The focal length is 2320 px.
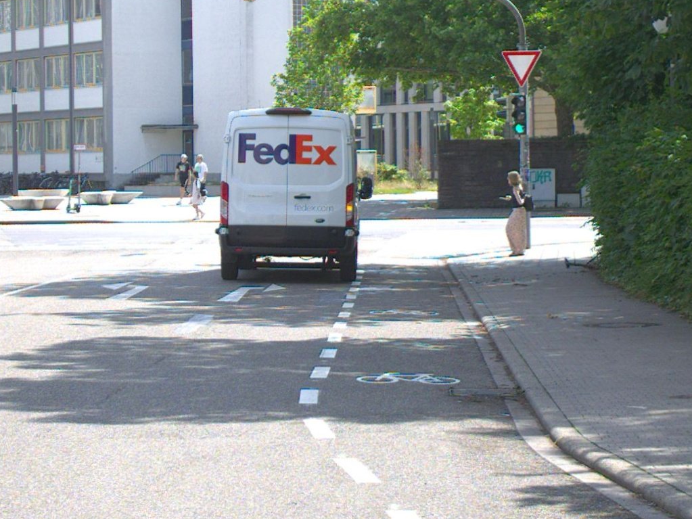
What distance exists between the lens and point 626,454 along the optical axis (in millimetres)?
12408

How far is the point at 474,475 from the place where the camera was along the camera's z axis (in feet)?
39.5

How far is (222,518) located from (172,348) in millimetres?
10356

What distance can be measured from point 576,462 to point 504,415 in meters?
2.63

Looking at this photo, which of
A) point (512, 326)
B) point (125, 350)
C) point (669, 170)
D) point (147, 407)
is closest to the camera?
point (147, 407)

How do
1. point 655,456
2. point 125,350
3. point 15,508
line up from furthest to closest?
point 125,350
point 655,456
point 15,508

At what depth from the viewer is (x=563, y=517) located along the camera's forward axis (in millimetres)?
10575

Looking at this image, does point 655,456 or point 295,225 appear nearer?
point 655,456

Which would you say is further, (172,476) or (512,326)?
(512,326)

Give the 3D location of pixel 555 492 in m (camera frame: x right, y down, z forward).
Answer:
(1.02, 1.12, 11.37)

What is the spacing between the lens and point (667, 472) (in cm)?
1180

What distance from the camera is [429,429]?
1423 centimetres

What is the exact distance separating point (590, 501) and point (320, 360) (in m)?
8.72

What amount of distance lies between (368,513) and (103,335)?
11.8 metres

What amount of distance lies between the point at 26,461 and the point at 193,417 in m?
2.52

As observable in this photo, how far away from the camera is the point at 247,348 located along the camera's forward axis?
814 inches

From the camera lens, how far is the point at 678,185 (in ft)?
84.5

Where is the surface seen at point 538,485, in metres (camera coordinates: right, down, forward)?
(0.96, 1.12, 11.69)

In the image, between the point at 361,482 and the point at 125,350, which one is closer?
the point at 361,482

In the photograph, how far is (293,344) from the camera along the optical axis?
21.2 metres

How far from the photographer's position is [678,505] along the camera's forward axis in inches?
422

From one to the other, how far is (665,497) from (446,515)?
3.46ft

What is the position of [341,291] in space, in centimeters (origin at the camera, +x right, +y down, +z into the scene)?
(-5, 43, 3121)
